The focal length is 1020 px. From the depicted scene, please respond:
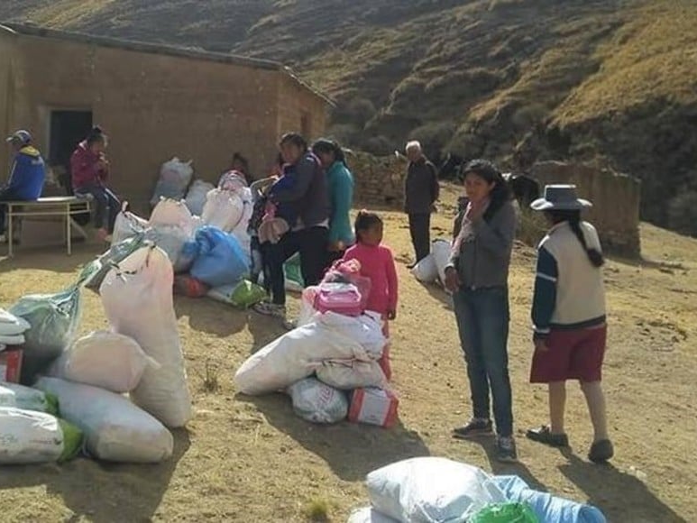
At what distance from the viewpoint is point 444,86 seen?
4968cm

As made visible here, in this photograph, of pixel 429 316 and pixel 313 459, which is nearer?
pixel 313 459

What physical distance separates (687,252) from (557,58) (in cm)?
2593

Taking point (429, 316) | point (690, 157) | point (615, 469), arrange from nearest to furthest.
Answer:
point (615, 469)
point (429, 316)
point (690, 157)

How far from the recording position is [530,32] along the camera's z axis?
174 feet

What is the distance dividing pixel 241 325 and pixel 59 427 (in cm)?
351

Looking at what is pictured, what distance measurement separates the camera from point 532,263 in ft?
51.0

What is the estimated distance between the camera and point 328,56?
56677mm

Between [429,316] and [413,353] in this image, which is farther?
[429,316]

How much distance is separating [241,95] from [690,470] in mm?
10697

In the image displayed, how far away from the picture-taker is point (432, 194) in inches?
460

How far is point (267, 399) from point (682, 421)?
3.52 m

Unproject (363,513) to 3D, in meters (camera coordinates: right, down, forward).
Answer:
(0.07, 1.14, 4.60)

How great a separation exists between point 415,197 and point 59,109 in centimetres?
669

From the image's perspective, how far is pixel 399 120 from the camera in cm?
4798

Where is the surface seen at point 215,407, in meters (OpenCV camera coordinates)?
(-0.80, 0.87, 6.11)

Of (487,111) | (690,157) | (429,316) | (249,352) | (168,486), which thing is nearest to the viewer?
(168,486)

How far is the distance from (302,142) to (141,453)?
336cm

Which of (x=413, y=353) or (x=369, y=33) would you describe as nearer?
(x=413, y=353)

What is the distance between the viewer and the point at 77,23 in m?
60.4

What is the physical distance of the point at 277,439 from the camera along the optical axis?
578cm

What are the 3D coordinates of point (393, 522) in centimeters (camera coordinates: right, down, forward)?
(20, 113, 442)

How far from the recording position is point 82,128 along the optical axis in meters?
16.1
